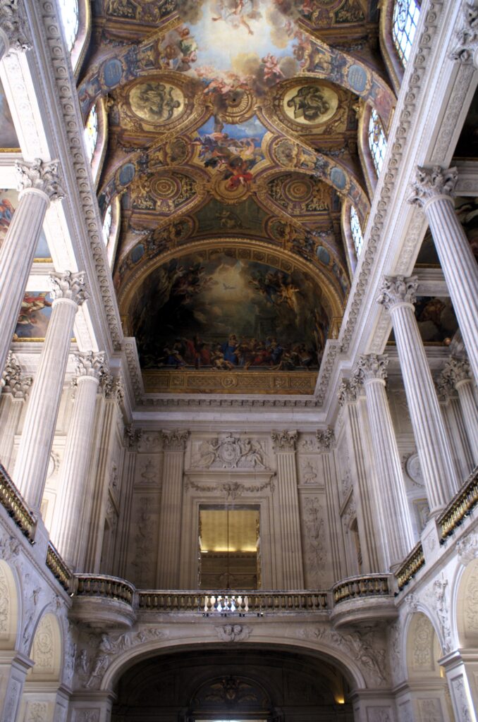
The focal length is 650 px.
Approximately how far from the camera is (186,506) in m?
21.5

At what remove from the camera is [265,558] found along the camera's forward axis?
2053cm

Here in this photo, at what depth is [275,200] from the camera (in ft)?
71.8

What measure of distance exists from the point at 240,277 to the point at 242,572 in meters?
12.6

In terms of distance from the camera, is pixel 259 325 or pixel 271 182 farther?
pixel 259 325

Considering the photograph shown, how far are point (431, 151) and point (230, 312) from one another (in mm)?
12999

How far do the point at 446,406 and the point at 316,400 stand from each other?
190 inches

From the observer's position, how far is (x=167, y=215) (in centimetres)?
2177

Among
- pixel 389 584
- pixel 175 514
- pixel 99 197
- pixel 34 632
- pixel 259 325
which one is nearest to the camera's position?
pixel 34 632

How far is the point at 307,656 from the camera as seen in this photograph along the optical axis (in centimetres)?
1759

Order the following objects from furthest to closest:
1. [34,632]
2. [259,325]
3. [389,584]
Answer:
[259,325]
[389,584]
[34,632]

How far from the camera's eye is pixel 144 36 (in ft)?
54.5

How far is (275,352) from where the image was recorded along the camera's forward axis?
24.9 metres

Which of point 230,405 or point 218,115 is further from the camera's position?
point 230,405

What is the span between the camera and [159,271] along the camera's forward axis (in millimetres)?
23516

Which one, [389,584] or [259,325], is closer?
[389,584]

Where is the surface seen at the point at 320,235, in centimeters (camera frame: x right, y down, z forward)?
(272, -418, 2181)

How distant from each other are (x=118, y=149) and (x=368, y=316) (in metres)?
8.57

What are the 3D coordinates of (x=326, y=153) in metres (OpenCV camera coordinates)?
(2.58, -6.10, 19.19)

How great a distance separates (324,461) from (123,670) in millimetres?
9875

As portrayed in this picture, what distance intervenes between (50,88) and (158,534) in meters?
13.6

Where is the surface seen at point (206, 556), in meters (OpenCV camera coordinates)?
(-1.37, 8.36, 27.92)

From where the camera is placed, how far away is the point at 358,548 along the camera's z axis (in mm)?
19203
